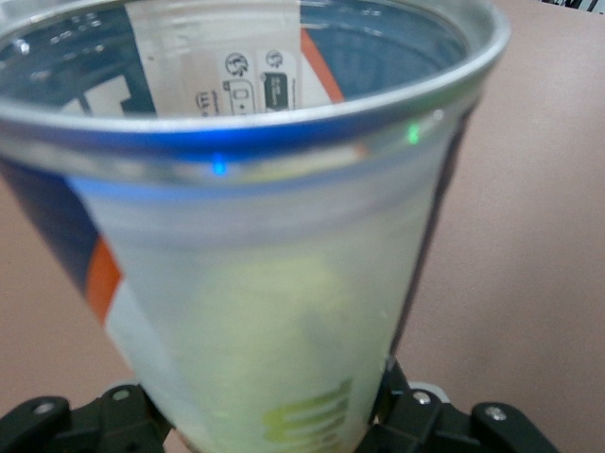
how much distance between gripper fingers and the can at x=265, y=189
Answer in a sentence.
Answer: The distance separating the can at x=265, y=189 from the fingertips is 11.8 cm.
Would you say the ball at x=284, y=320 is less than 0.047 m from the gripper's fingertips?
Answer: No.
